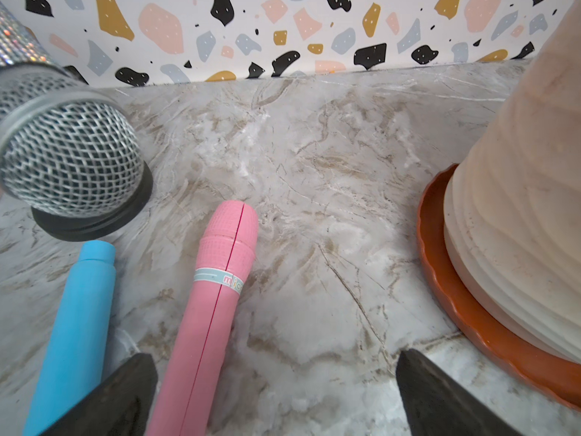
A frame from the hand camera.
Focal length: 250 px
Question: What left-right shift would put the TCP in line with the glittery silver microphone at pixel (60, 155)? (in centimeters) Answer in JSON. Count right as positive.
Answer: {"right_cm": -7.5}

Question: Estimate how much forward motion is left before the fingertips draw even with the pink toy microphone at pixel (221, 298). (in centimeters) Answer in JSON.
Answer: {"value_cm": 6.9}

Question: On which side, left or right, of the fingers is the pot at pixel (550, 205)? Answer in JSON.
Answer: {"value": "right"}

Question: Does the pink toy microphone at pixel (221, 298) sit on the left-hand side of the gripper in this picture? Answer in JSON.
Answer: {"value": true}

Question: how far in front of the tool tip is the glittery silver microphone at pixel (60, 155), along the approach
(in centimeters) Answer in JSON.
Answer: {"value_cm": 2.5}

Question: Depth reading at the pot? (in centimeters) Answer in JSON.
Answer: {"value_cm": 12.9}

